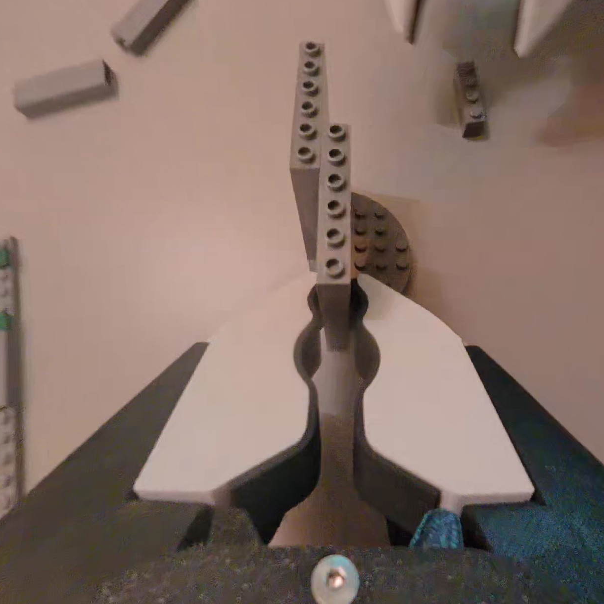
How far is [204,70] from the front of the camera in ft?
0.701

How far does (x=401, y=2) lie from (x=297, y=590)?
0.173 m

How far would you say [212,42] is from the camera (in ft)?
0.715

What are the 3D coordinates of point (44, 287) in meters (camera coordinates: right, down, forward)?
(-0.115, -0.006, 0.195)

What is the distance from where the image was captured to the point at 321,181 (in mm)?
99

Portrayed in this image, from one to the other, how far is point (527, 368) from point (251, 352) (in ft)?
0.364

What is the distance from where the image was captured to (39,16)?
247 mm

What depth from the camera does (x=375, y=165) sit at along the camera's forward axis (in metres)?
0.180

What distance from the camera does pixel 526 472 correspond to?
0.063m

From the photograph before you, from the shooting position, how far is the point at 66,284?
194mm

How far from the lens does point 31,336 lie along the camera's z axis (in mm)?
189

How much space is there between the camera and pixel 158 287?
0.184 metres

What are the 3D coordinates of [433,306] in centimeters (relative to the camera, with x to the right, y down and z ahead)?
(5.4, 0.2, 15.7)

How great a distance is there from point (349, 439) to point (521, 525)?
0.097 meters

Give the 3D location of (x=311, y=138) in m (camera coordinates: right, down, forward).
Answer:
(0.003, -0.043, 0.105)

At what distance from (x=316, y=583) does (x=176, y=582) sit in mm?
17
